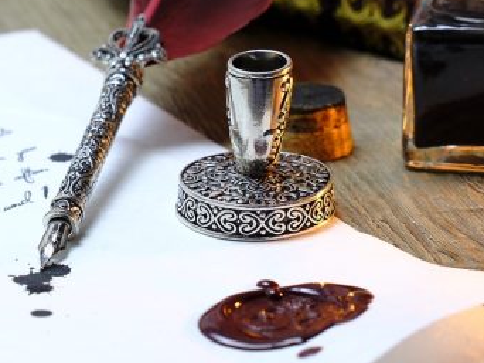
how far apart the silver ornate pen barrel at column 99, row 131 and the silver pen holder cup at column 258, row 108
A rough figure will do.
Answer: ~7cm
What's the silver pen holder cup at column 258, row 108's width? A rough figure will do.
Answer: ~2cm
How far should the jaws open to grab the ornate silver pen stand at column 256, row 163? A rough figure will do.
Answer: ~4cm
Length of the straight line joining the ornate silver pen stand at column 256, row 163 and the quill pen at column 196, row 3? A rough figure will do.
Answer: ~12cm
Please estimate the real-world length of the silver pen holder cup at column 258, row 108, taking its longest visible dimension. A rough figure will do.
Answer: ~4cm
